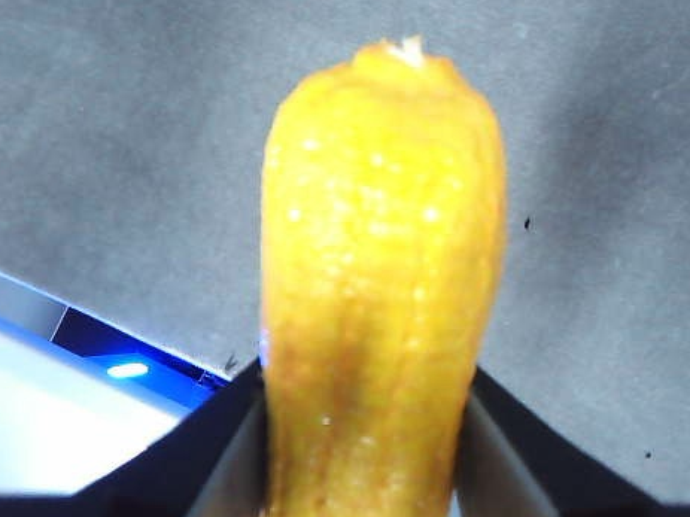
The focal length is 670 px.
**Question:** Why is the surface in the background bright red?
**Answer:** It isn't red; it's grey.

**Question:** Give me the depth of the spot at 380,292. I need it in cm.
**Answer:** 9.6

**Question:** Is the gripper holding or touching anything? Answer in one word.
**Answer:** Yes

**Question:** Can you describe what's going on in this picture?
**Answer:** A long, rounded yellow-orange object, possibly a squash or an ear of corn, is held close to the camera between dark gripper fingers. Behind it is a plain grey surface with a few small dark specks. At the lower left there is a bright white and blue object with a glowing spot on it.

